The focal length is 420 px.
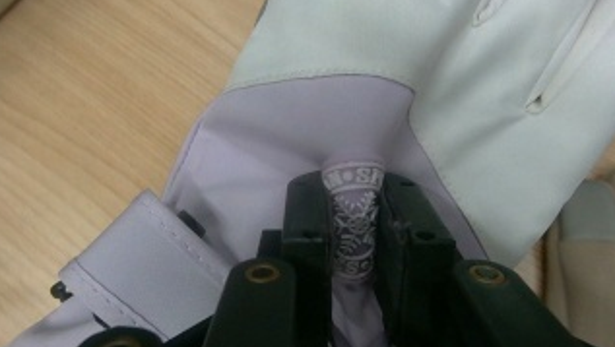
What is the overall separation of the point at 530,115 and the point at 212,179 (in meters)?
0.098

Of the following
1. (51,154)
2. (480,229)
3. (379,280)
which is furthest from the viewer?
(51,154)

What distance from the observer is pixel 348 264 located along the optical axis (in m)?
0.097

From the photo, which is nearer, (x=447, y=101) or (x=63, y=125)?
(x=447, y=101)

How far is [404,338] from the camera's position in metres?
0.077

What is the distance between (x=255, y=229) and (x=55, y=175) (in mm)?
140

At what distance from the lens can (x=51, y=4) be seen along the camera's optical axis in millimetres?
236

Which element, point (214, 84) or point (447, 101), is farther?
point (214, 84)

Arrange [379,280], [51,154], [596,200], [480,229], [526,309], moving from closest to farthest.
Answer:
[526,309]
[379,280]
[480,229]
[596,200]
[51,154]

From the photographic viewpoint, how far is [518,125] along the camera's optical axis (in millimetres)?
132

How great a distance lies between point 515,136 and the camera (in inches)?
5.16

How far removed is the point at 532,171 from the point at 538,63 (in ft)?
0.110

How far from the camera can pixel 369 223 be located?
0.317ft

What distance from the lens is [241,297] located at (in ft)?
0.205

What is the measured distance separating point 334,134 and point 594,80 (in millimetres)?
86

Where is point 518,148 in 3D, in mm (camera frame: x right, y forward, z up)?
(65, 130, 8)

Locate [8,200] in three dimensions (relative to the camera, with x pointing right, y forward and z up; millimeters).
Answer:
(-143, 200, -13)

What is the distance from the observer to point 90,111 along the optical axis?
21.2 centimetres

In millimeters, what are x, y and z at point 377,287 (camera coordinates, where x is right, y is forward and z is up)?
(15, 92, -25)

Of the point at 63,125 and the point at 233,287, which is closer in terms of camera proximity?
the point at 233,287

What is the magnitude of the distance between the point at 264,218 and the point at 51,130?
0.510 feet

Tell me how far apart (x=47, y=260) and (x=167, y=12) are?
0.139m

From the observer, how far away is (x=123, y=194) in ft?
0.645
